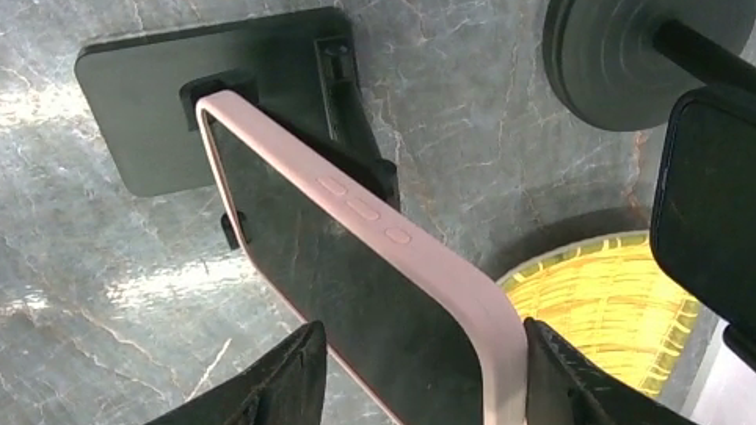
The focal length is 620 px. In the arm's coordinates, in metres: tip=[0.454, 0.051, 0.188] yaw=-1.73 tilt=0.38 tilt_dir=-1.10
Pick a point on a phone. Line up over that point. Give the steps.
Phone: pixel (425, 330)
Where the gripper would land: (422, 337)
Gap right in the picture ≈ -0.002 m
Gap up in the picture ≈ 0.011 m
Picture right, in the arm's axes = (cos(yaw), sin(yaw)) = (cos(-1.73), sin(-1.73)) = (-0.159, -0.987)
Picture up, in the arm's axes = (-sin(yaw), cos(yaw)) = (0.987, -0.159)
Move = gap right × picture right + gap up × picture up = -0.002 × (-0.159, -0.987) + 0.011 × (0.987, -0.159) = (0.011, 0.000) m
Goal = tip + move = (0.454, 0.051) + (0.011, 0.000) = (0.465, 0.051) m
Distance to move = √(0.011² + 0.000²) = 0.011 m
Lined up already (within 0.02 m)? 0.011 < 0.02, so yes
